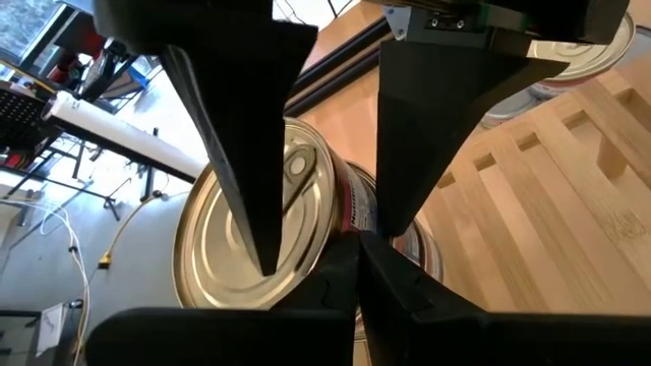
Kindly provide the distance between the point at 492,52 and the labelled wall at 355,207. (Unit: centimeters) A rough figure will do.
It comes to 7 cm.
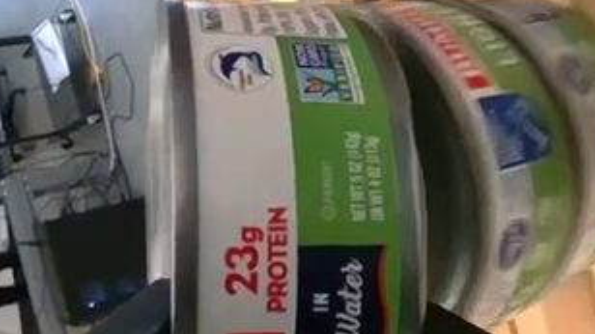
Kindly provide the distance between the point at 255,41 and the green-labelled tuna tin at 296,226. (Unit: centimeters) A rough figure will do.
It comes to 3 cm.
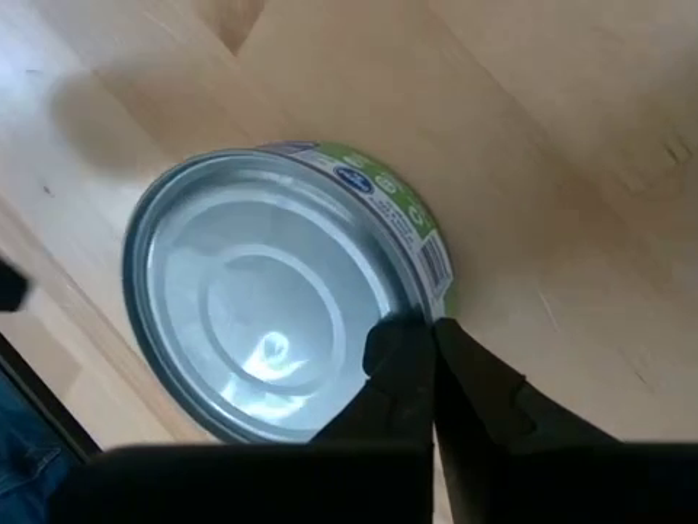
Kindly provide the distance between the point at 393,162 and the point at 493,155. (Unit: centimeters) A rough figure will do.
It comes to 3 cm.
